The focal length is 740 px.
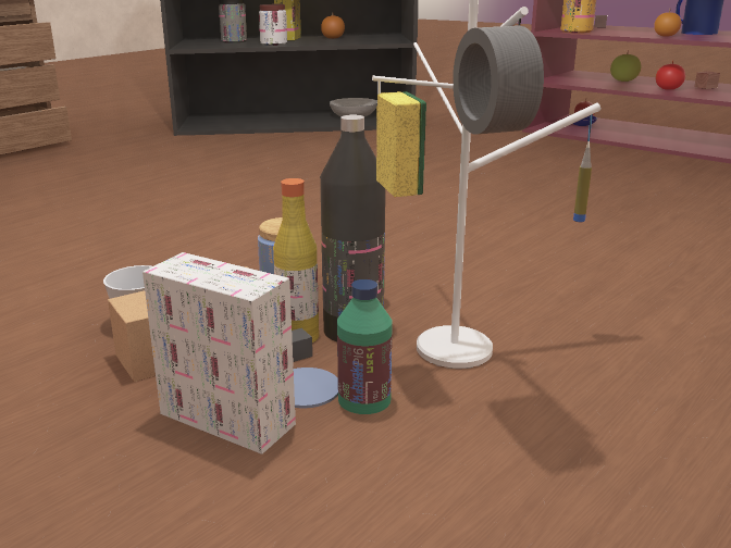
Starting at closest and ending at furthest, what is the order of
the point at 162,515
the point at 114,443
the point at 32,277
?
the point at 162,515 < the point at 114,443 < the point at 32,277

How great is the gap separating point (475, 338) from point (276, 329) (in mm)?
349

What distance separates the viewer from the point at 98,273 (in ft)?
4.180

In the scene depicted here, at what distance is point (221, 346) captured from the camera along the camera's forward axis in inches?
30.88

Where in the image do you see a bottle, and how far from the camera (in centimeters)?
[350, 222], 97.3 centimeters

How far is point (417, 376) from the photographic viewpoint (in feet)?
3.174

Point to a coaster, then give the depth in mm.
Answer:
(313, 387), 933 mm

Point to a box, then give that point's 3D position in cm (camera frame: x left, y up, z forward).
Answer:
[222, 348], at (15.3, -8.0, 78.5)

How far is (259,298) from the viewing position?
2.456ft

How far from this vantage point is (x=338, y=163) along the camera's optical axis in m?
0.960

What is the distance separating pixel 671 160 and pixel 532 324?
1065 mm

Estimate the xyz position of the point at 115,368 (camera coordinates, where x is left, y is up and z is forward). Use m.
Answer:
(0.336, -0.127, 0.980)

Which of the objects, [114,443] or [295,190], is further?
[295,190]

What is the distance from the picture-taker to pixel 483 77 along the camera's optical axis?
0.804m

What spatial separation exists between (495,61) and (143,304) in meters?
0.541

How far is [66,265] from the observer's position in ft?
4.283

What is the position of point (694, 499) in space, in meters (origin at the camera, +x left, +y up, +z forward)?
(-0.326, -0.224, 0.759)

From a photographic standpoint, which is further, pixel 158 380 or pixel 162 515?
pixel 158 380

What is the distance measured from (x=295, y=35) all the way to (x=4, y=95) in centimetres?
88.8

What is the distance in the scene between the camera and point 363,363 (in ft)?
2.820
